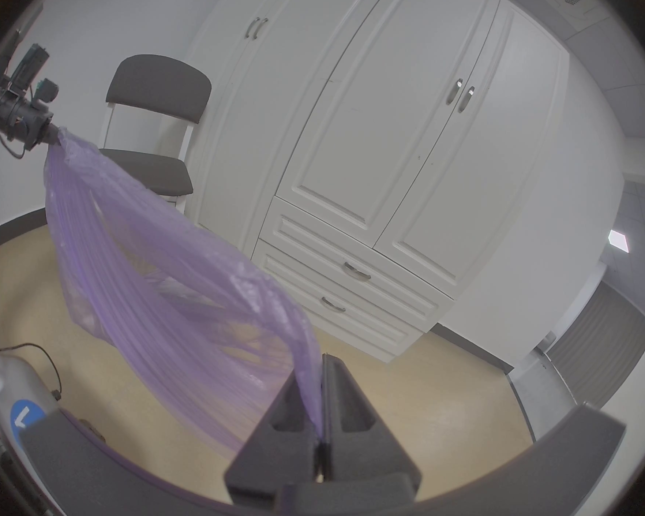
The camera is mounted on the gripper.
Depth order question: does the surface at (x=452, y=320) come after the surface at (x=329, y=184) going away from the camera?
Yes

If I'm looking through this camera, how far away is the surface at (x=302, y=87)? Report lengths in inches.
Approximately 19.9 inches

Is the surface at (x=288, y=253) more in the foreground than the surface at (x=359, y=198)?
No

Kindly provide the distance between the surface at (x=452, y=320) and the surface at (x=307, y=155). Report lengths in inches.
Approximately 59.1 inches

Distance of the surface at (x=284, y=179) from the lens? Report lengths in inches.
Approximately 25.0 inches

